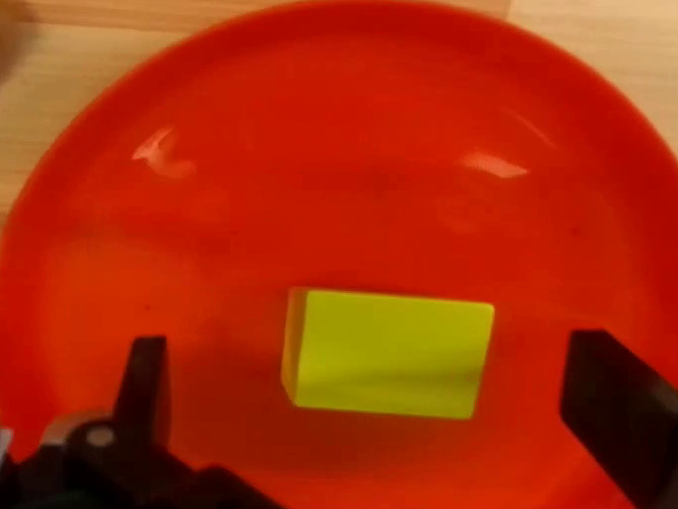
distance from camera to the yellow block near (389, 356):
202mm
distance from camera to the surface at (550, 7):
190mm
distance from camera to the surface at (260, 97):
188mm
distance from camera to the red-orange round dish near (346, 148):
194mm
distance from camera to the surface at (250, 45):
179mm
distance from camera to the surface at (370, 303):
197mm
